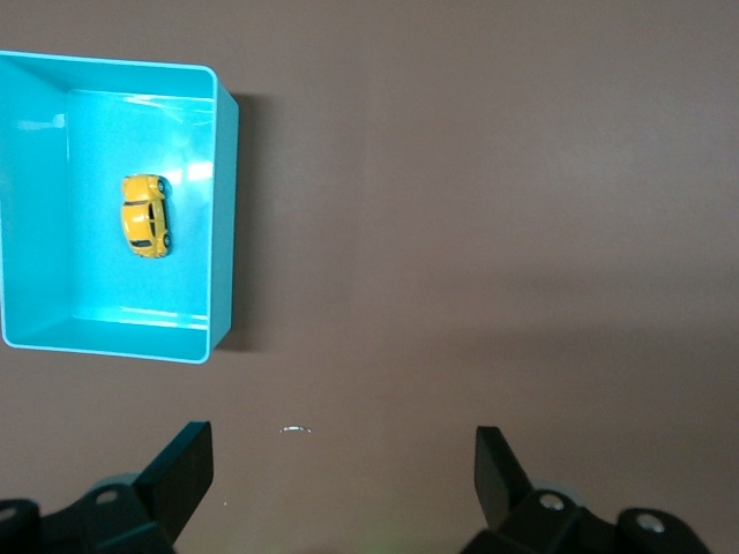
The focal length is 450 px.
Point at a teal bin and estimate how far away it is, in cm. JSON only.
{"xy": [86, 121], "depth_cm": 56.7}
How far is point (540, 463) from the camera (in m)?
0.624
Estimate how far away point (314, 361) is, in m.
0.608
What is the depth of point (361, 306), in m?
0.595
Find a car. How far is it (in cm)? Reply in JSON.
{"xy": [144, 191], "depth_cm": 55.4}
